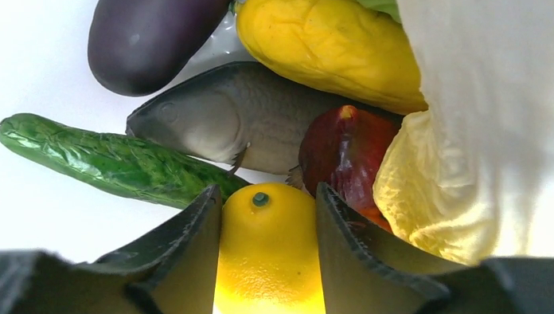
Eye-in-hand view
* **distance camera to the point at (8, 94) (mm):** 231
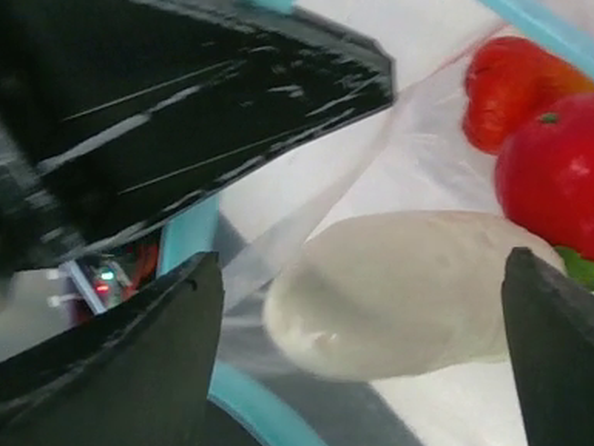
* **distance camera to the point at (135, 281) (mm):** 509
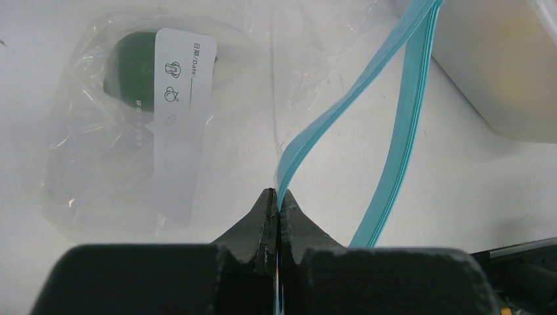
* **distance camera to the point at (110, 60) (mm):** 267
